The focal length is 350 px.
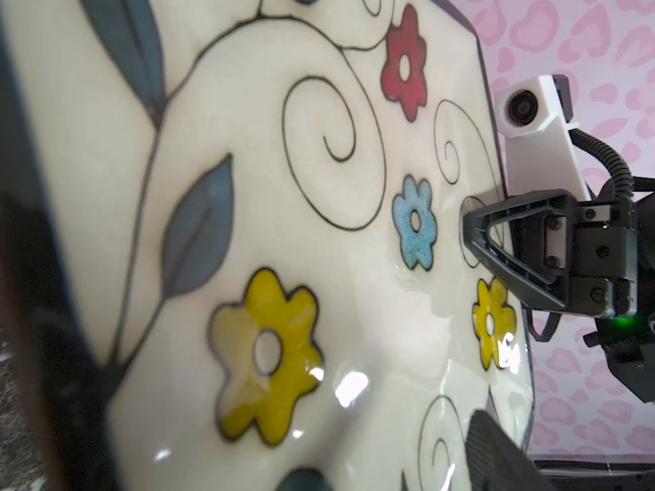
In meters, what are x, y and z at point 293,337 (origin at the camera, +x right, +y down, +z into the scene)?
(-0.007, 0.020, 0.081)

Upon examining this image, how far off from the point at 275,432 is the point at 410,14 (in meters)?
0.143

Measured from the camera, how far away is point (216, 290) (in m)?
0.067

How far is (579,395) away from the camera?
2.389ft

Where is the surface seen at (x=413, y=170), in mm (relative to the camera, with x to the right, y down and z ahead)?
(34, -28, 133)

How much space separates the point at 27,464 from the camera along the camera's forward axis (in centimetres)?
26.3

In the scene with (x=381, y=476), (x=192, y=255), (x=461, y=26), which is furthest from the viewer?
(x=461, y=26)

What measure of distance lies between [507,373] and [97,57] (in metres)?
0.205

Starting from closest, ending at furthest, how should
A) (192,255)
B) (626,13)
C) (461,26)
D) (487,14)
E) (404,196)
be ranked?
(192,255), (404,196), (461,26), (626,13), (487,14)

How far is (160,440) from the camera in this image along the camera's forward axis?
2.30 inches

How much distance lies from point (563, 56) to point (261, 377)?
0.692 metres

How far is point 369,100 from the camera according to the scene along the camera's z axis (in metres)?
0.112

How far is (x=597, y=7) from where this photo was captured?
0.494 meters

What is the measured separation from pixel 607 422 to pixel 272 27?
38.10 inches

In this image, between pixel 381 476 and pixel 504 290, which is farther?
pixel 504 290

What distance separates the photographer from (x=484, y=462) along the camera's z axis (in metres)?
0.085

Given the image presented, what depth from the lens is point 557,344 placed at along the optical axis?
71.8cm

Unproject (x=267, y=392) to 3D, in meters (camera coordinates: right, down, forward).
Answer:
(-0.012, 0.028, 0.075)

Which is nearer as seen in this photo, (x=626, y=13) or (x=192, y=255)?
(x=192, y=255)

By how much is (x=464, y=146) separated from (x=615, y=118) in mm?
562

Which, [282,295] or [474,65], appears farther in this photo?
[474,65]

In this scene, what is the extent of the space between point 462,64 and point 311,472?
180mm

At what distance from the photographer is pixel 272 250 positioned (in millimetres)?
78
